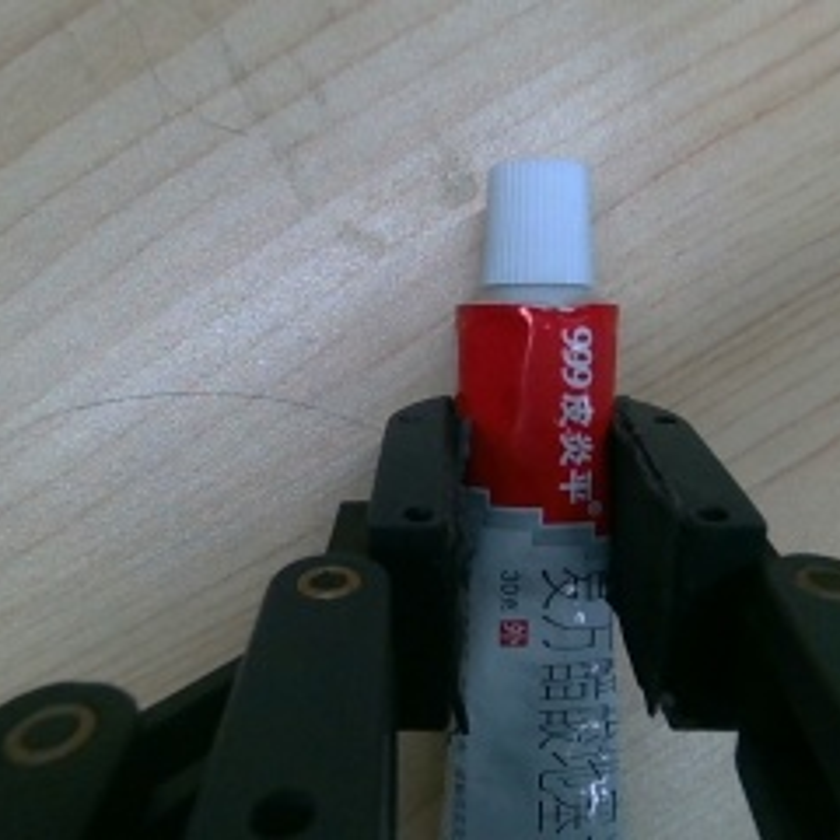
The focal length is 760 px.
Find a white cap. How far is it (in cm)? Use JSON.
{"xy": [537, 222], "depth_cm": 8.9}
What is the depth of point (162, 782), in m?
0.064
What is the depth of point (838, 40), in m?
0.115
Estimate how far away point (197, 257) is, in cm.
11.3
